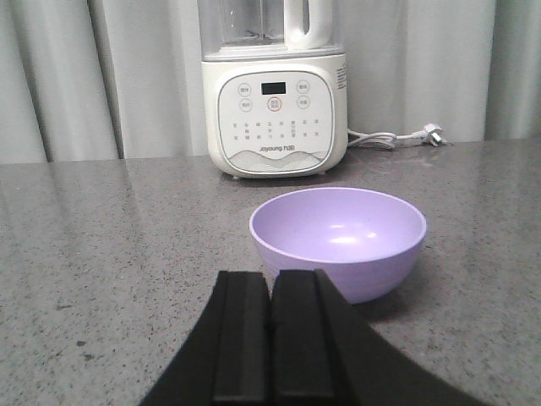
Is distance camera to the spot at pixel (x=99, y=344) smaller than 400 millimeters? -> yes
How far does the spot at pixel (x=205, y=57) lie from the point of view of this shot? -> The camera is 55.1 centimeters from the spot at pixel (x=205, y=57).
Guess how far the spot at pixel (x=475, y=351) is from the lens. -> It's about 26.9 centimeters away.
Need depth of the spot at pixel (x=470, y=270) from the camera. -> It's 35.4 centimeters away.
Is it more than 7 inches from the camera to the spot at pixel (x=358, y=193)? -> yes
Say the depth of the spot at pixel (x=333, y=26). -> Close to 54.4 centimeters.
